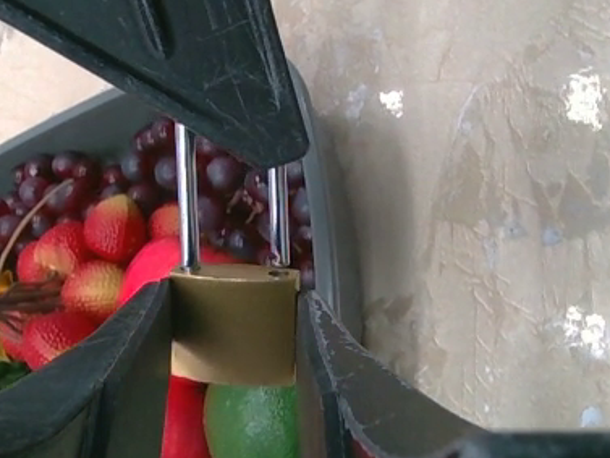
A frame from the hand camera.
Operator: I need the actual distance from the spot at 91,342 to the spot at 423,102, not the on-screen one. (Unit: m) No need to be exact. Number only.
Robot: 0.26
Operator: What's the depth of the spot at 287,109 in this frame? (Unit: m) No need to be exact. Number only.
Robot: 0.13
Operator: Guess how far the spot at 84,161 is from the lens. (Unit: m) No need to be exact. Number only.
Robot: 0.42
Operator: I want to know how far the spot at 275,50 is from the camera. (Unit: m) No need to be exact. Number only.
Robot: 0.13
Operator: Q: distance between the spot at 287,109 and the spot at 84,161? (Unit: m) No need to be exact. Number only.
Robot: 0.33
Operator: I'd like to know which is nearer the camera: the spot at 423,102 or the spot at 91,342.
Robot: spot at 91,342
